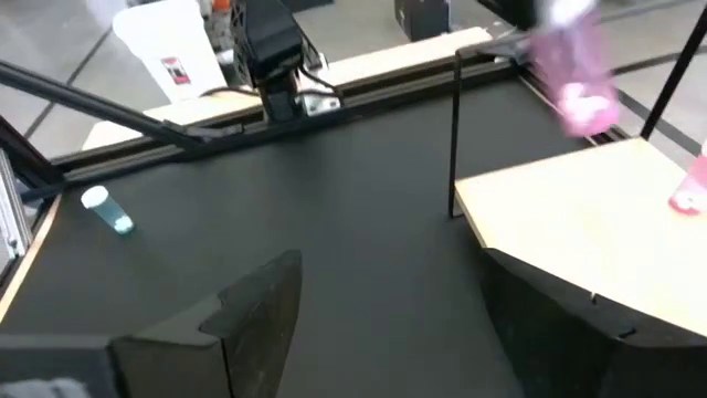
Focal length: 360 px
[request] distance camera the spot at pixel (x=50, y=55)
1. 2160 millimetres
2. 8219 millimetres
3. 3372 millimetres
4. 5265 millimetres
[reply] 3
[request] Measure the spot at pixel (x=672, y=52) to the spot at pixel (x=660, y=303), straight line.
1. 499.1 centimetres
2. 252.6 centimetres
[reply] 2
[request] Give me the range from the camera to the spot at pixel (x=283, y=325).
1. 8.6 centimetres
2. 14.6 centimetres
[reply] 1
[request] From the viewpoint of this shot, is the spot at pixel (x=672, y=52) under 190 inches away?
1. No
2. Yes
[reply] 2
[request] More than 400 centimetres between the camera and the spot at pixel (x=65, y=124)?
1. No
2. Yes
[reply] 1
